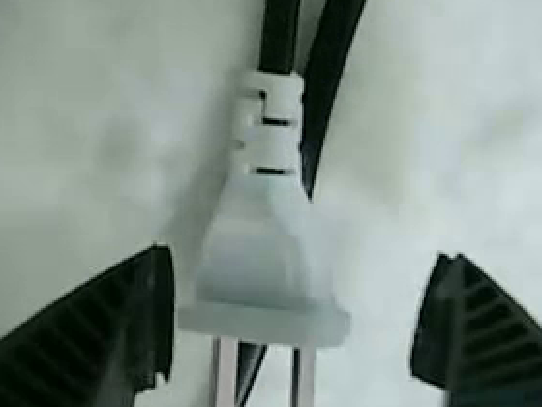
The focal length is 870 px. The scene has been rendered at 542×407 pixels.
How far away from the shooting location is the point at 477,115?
5.07 inches

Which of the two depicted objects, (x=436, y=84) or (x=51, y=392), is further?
(x=436, y=84)

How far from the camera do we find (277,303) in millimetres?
125

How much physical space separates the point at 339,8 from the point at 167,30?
0.024 m

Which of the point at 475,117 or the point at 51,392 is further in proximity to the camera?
the point at 475,117

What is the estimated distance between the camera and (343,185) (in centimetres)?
13.3

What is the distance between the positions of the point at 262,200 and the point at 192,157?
0.014m

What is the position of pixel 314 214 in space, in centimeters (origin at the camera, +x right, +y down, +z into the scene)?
(0.7, 0.2, 13.3)

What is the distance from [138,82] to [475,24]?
4.9 centimetres

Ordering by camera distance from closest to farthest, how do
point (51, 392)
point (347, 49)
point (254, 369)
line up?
point (51, 392)
point (347, 49)
point (254, 369)

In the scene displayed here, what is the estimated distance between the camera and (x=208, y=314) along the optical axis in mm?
125

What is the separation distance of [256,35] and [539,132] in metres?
0.044

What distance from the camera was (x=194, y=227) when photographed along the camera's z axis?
13.4cm

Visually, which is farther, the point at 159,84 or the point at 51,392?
the point at 159,84

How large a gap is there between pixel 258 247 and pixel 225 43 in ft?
0.096

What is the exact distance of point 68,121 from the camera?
127 mm

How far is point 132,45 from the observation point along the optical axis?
12.3 centimetres

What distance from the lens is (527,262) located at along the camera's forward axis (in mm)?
139

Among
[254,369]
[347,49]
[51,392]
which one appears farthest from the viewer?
[254,369]

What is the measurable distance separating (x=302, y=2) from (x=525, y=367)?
0.184 ft

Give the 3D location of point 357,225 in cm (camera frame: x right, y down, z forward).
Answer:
(1.3, 0.3, 13.5)

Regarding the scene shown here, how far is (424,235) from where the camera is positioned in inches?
5.37

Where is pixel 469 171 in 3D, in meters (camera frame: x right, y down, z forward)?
(0.030, -0.005, 0.132)
